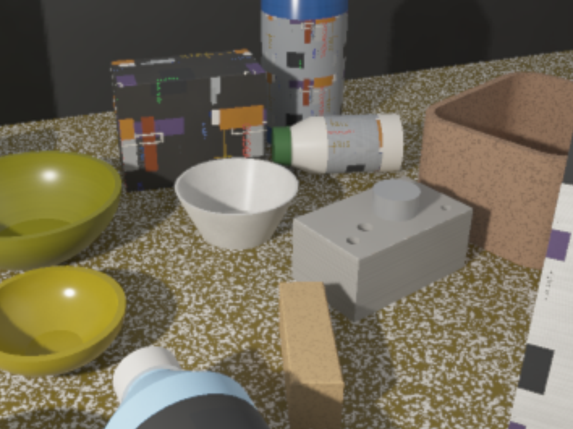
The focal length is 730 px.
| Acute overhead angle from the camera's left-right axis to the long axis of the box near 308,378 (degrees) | 86 |
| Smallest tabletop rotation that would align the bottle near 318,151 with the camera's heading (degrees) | 83 |
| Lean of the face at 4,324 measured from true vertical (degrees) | 45 |
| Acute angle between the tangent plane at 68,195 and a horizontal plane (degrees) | 47 |
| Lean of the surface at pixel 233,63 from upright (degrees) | 90 |
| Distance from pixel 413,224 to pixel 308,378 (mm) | 131 |
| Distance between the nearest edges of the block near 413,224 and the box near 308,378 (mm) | 16 |
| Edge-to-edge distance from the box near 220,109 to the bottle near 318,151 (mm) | 6 |
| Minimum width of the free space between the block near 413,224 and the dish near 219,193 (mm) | 25 |
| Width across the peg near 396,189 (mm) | 27 |
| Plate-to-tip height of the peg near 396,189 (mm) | 13 |
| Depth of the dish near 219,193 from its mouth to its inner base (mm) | 33 |
